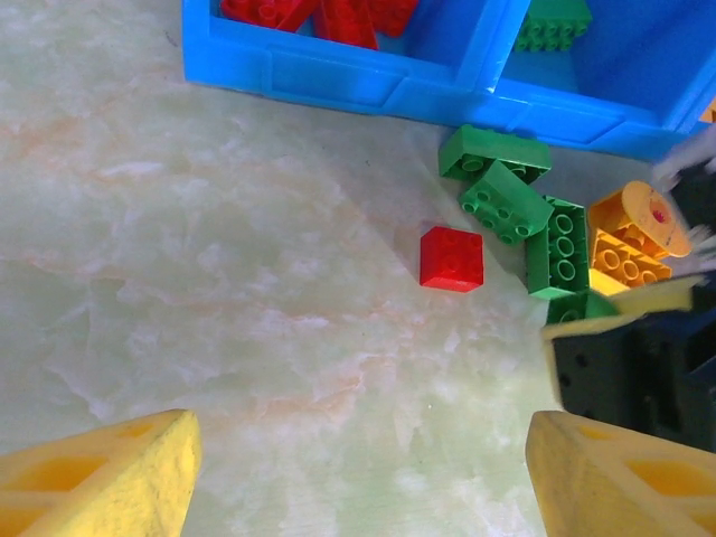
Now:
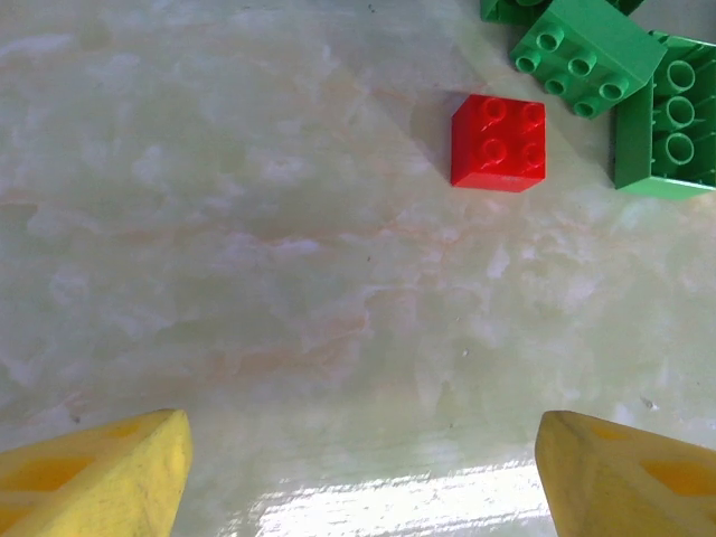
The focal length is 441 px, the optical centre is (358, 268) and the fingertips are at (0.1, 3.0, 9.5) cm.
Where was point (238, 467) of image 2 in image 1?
[261, 490]
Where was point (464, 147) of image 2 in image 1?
[429, 259]
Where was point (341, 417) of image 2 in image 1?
[341, 453]
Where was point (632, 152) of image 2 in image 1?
[537, 270]
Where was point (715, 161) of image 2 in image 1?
[587, 279]
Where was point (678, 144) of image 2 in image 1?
[565, 267]
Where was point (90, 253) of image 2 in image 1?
[161, 318]
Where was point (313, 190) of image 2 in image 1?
[326, 282]
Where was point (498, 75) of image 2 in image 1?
[451, 213]
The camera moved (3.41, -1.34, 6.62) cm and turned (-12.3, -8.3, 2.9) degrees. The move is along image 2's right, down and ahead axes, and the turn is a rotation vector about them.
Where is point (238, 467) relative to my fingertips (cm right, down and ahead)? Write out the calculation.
Match in image 1: (261, 490)
Lens distortion: small
With the camera's turn undone = (261, 490) rotated by (12.3, 8.3, -2.9) degrees = (339, 381)
Disparity in x = 339 - 238 = 101 px
Pixels from centre = 339 - 358 = -19 px
Depth = (focal length * move right - pixels from centre * move ahead) / disparity = (441 * 3.41 - (-19) * 6.62) / 101 = (1503.81 - (-125.78)) / 101 = 1629.59 / 101 = 16.1 cm
Right of the camera = (x - centre x) * depth / focal length = (238 - 358) * 16.1 / 441 = -4.4 cm
Down from the camera = (y - centre y) * depth / focal length = (467 - 268) * 16.1 / 441 = 7.3 cm
From the fingertips = (right, down, depth) - fingertips = (-4.4, 7.3, 16.1) - (0.1, 3.0, 9.5) = (-4.5, 4.3, 6.6) cm
Between the fingers? no
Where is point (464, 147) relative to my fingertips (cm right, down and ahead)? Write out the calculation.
Match in image 1: (429, 259)
Lens distortion: small
With the camera's turn undone = (429, 259) rotated by (12.3, 8.3, -2.9) degrees = (497, 155)
Disparity in x = 497 - 464 = 33 px
Pixels from centre = 497 - 358 = 139 px
Depth = (focal length * move right - pixels from centre * move ahead) / disparity = (441 * 3.41 - 139 * 6.62) / 33 = (1503.81 - 920.18) / 33 = 583.63 / 33 = 17.7 cm
Right of the camera = (x - centre x) * depth / focal length = (464 - 358) * 17.7 / 441 = 4.3 cm
Down from the camera = (y - centre y) * depth / focal length = (147 - 268) * 17.7 / 441 = -4.9 cm
From the fingertips = (right, down, depth) - fingertips = (4.3, -4.9, 17.7) - (0.1, 3.0, 9.5) = (4.2, -7.9, 8.2) cm
Between the fingers? no
